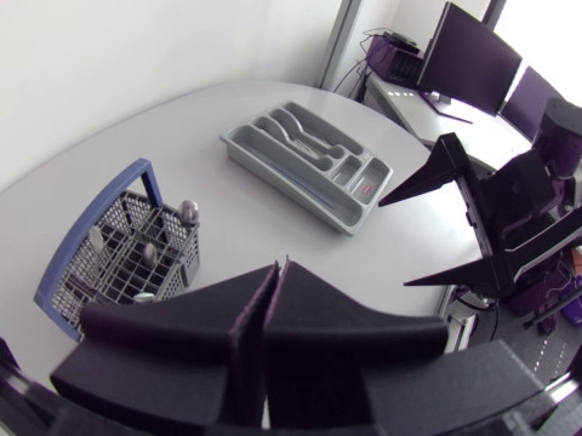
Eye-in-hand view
The spot at <369, 171> is at a depth of 70.2 cm.
The range from the camera to the spot at <117, 38> is 44.8 cm.
Seen from the camera, the spot at <359, 263> lies at a depth of 52.5 cm.
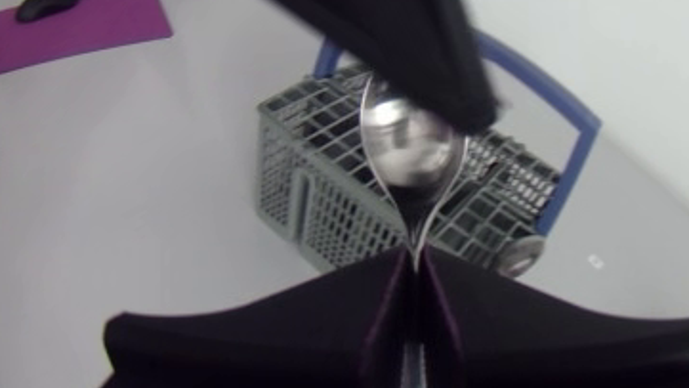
The spot at <323, 48> is at a depth of 33.7 cm.
The range from the camera to the spot at <109, 239> is 34.9 cm.
Seen from the camera, the spot at <147, 203> lies at a depth of 38.6 cm.
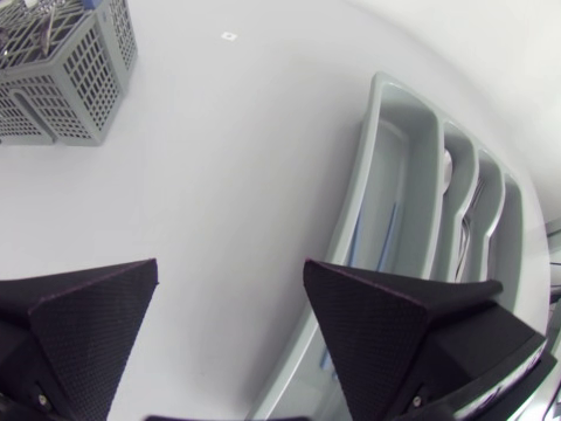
The spot at <83, 26> is at a depth of 11.5 cm.
The range from the camera to the spot at <35, 183> is 18.0 cm.
Seen from the camera, the spot at <151, 277> lies at a depth of 9.9 cm.
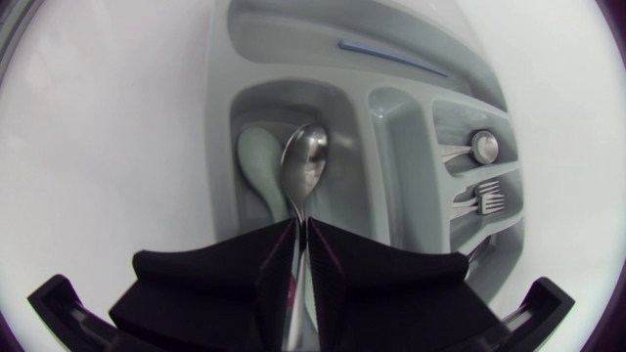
The thin blue stick @ <392, 56> is at a depth of 18.1 cm.
The range from the camera to the metal spoon @ <304, 160> is 11.1 cm.
Seen from the camera, the pale green utensil @ <253, 171> lies at a depth of 10.3 cm.
